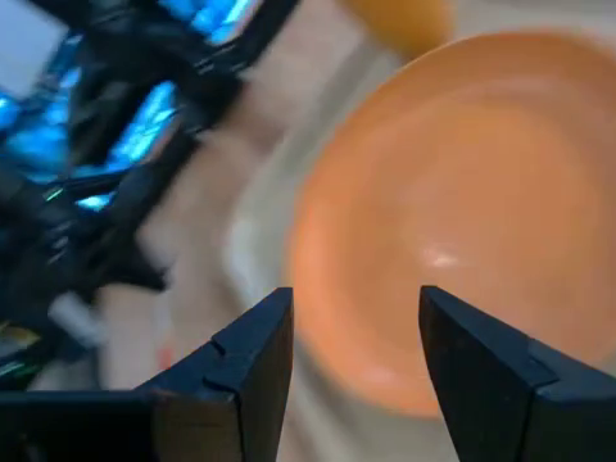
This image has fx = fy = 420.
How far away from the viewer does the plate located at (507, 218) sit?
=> roughly 0.246 m
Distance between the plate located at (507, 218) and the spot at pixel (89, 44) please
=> roughly 0.513 m
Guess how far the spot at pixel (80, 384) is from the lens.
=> roughly 0.584 m
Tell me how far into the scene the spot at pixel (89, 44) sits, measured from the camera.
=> roughly 0.507 m
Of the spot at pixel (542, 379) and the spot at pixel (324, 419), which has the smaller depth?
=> the spot at pixel (542, 379)
